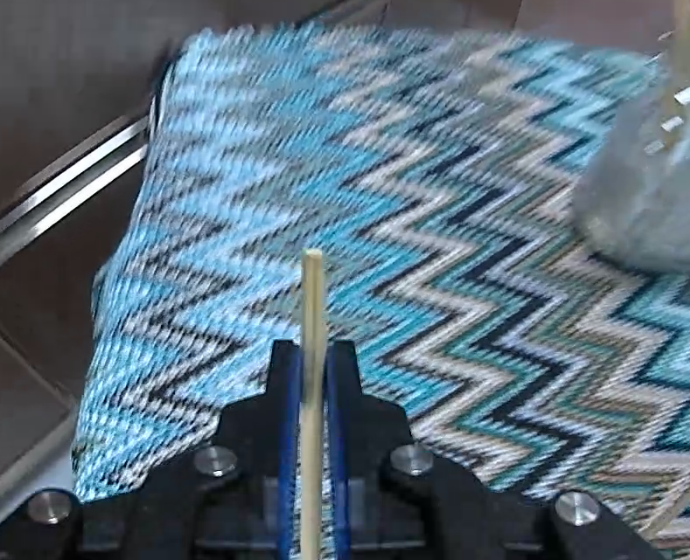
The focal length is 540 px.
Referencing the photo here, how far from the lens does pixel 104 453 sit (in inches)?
9.24

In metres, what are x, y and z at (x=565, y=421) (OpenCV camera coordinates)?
(0.117, 0.078, 0.263)

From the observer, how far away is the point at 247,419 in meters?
0.099

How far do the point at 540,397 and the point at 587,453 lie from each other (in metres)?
0.041

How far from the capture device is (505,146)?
0.362 meters

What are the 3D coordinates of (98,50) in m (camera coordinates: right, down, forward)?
(-0.177, -0.161, 0.329)

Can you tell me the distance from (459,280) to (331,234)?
79 mm

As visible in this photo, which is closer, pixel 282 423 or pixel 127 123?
pixel 282 423

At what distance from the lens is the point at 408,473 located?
0.081 m

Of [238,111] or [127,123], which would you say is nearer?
[238,111]

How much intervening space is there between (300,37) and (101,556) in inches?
16.32

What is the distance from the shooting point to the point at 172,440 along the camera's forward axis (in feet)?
0.798

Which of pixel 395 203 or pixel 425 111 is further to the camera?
pixel 425 111

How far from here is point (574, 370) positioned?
0.278 metres

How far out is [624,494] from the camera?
0.242 metres

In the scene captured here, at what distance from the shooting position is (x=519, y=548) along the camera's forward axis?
2.74 inches

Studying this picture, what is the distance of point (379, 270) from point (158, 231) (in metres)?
0.132
